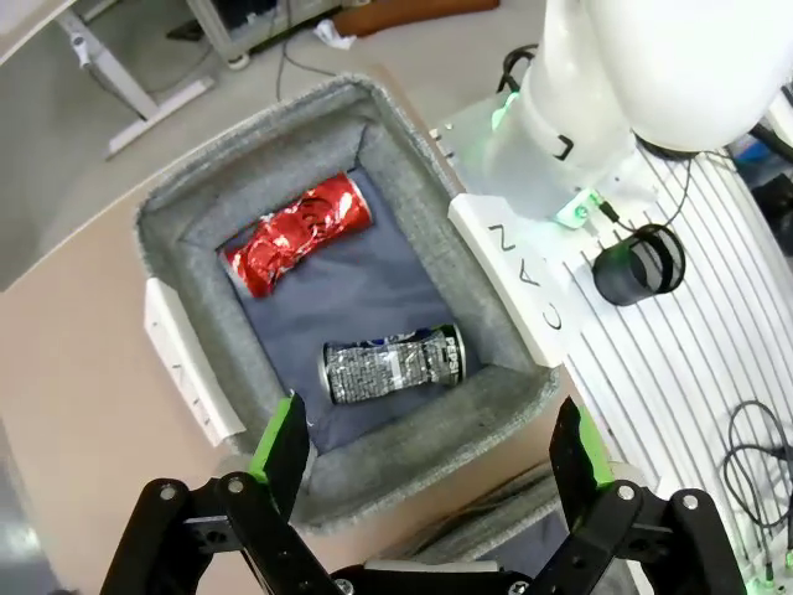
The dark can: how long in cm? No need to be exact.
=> 12
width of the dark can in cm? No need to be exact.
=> 4
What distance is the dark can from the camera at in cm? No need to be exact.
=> 34
